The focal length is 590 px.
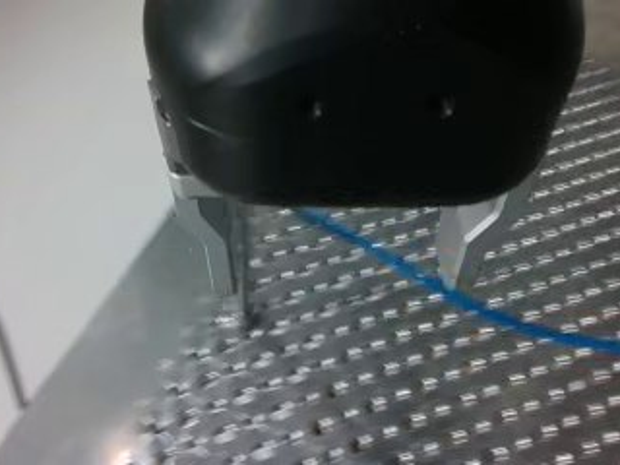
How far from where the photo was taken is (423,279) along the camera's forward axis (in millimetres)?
330

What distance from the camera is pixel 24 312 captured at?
12.54 inches

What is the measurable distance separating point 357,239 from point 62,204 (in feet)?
0.60

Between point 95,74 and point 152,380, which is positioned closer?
point 152,380

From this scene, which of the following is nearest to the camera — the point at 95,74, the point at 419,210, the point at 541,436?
the point at 541,436

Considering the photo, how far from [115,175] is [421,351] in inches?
8.72

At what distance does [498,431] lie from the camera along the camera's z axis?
0.931 ft

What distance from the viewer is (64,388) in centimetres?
28.2

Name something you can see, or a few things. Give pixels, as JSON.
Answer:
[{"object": "thin post", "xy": [243, 278]}]

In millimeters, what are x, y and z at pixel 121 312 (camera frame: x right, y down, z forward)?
(-100, 42, 308)

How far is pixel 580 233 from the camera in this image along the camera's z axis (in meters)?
0.36

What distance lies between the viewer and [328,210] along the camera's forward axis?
14.05 inches

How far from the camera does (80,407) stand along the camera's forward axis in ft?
0.91

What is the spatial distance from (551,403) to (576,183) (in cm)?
15.5

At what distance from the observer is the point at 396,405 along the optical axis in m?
0.29

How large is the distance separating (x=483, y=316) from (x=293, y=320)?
0.10 metres

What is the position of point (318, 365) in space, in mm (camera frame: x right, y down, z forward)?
(4, 68, 297)

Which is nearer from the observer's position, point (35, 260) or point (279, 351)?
point (279, 351)
